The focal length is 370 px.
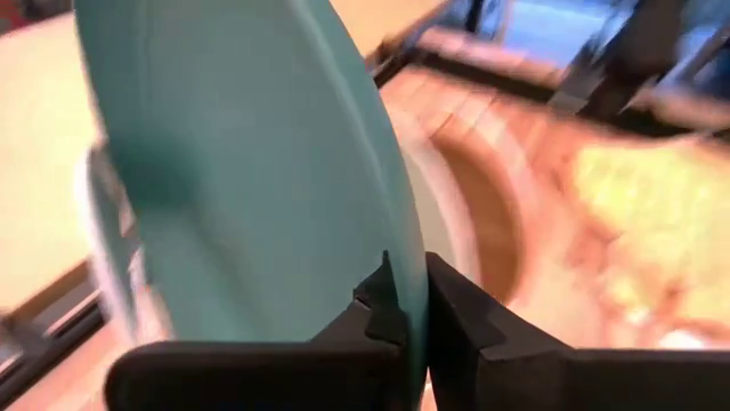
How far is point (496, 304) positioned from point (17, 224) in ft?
2.072

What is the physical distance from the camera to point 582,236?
0.462 m

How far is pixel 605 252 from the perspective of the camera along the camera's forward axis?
0.447 meters

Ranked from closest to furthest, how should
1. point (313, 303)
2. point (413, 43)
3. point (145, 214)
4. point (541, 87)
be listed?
point (313, 303), point (145, 214), point (541, 87), point (413, 43)

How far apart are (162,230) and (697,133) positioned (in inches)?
29.86

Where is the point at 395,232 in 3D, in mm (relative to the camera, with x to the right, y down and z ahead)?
(6, 5, 75)

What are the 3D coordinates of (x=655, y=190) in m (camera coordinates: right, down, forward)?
(0.383, -0.026, 0.487)

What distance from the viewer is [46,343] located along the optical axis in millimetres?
349

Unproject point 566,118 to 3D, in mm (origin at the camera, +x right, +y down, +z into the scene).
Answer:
(338, -156, 625)

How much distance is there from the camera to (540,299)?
40.5 centimetres

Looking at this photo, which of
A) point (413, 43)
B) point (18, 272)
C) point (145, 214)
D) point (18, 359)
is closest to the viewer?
point (145, 214)

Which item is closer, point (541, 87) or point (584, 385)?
point (584, 385)

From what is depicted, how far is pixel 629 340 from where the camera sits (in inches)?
14.78

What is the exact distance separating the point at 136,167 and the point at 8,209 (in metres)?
0.481

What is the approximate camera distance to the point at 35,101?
66.3cm

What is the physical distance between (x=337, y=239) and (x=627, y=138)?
64.3cm

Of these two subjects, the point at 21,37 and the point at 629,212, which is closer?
the point at 629,212

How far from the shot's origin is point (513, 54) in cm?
77.6

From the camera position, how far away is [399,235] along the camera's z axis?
7.6cm

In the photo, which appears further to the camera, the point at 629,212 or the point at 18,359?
the point at 629,212

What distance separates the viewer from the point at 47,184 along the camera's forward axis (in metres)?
0.527

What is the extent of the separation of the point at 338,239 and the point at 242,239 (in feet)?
0.191
